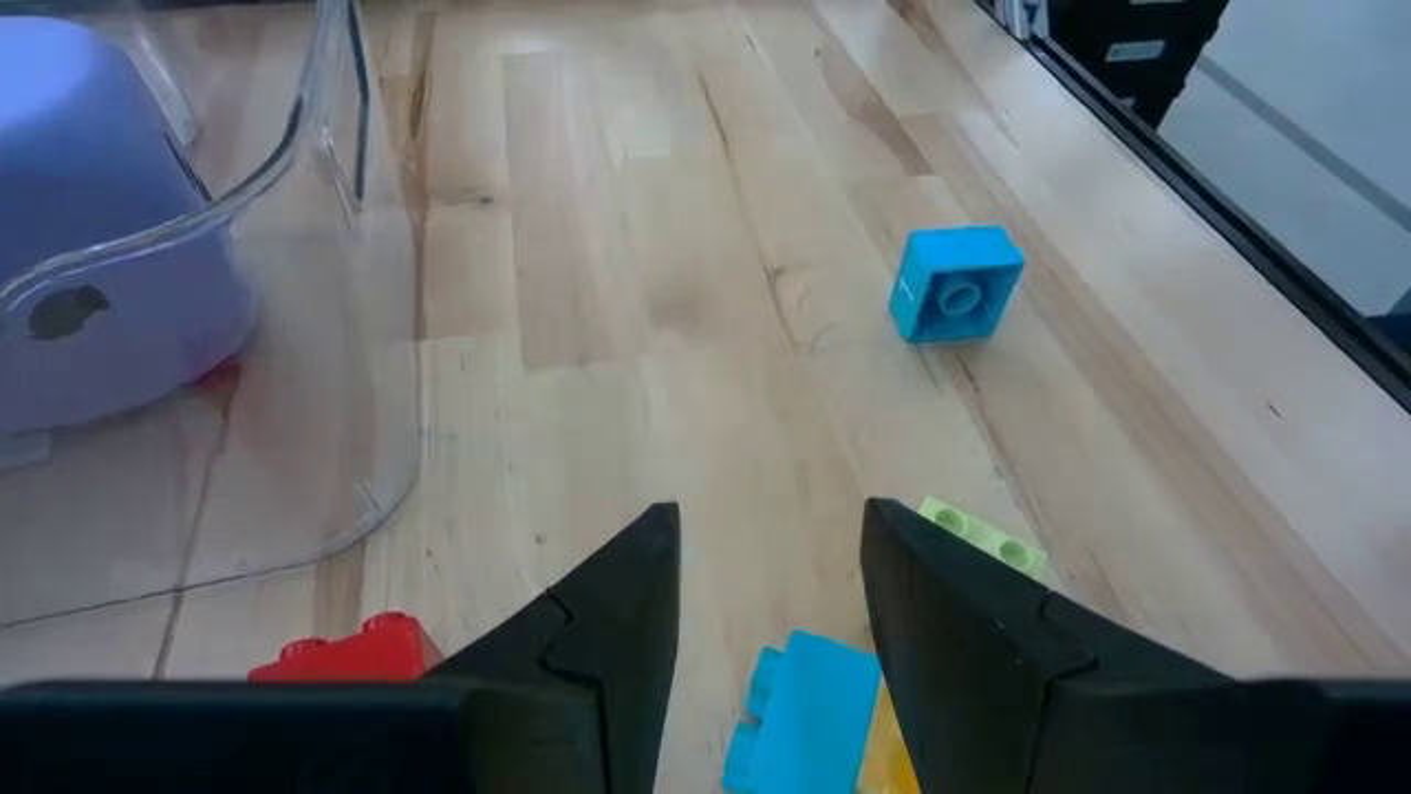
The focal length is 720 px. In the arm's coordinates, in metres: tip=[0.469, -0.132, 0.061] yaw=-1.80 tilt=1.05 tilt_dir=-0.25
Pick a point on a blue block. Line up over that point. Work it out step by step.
Blue block: pixel (805, 706)
Going straight down, the gripper lands at: (752, 649)
Gap right in the picture ≈ 0.009 m
Gap up in the picture ≈ -0.013 m
Picture right, in the arm's axes = (cos(yaw), sin(yaw)) = (cos(-1.80), sin(-1.80)) = (-0.227, -0.974)
Picture up, in the arm's axes = (-sin(yaw), cos(yaw)) = (0.974, -0.227)
Move = gap right × picture right + gap up × picture up = 0.009 × (-0.227, -0.974) + (-0.013) × (0.974, -0.227) = (-0.015, -0.006) m
New position = tip + move = (0.469, -0.132) + (-0.015, -0.006) = (0.454, -0.138) m
Length of the move = √((-0.015)² + (-0.006)²) = 0.016 m
Lined up before moving (within 0.02 m)? 0.016 < 0.02, so yes
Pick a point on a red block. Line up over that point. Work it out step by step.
Red block: pixel (356, 649)
Going straight down, the gripper lands at: (752, 649)
Gap right in the picture ≈ -0.079 m
Gap up in the picture ≈ -0.003 m
Picture right, in the arm's axes = (cos(yaw), sin(yaw)) = (cos(-1.80), sin(-1.80)) = (-0.227, -0.974)
Picture up, in the arm's axes = (-sin(yaw), cos(yaw)) = (0.974, -0.227)
Move = gap right × picture right + gap up × picture up = -0.079 × (-0.227, -0.974) + (-0.003) × (0.974, -0.227) = (0.015, 0.078) m
New position = tip + move = (0.469, -0.132) + (0.015, 0.078) = (0.484, -0.054) m
Length of the move = √(0.015² + 0.078²) = 0.079 m
Lined up before moving (within 0.02 m)? 0.079 ≥ 0.02, so no
